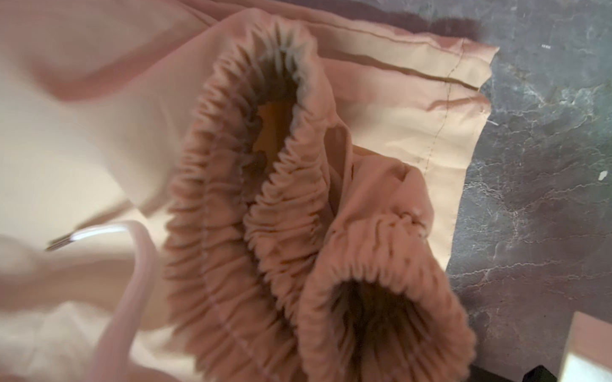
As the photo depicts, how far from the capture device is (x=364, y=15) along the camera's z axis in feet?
0.536

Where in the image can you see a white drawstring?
[99, 232]

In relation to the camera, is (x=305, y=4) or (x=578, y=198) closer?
(x=305, y=4)

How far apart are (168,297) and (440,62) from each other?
16.3 cm

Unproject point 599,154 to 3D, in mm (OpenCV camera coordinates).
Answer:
(209, -25, 178)

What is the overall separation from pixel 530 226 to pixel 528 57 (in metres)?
0.109

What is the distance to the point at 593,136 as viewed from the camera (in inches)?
6.90

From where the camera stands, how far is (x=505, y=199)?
185 mm

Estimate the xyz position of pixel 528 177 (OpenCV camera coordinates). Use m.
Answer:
(0.157, -0.009, 0.182)

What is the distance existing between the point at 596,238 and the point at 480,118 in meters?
0.146

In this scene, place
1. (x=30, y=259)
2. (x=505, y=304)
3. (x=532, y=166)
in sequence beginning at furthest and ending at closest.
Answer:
(x=505, y=304), (x=532, y=166), (x=30, y=259)

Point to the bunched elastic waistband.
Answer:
(245, 285)

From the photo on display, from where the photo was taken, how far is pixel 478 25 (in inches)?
6.41

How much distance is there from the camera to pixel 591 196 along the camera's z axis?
184mm

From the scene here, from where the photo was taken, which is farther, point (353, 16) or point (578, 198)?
point (578, 198)

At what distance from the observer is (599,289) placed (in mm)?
199

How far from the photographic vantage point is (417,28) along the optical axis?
164mm

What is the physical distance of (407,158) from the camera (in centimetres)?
16.6

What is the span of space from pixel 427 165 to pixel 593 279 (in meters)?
0.172
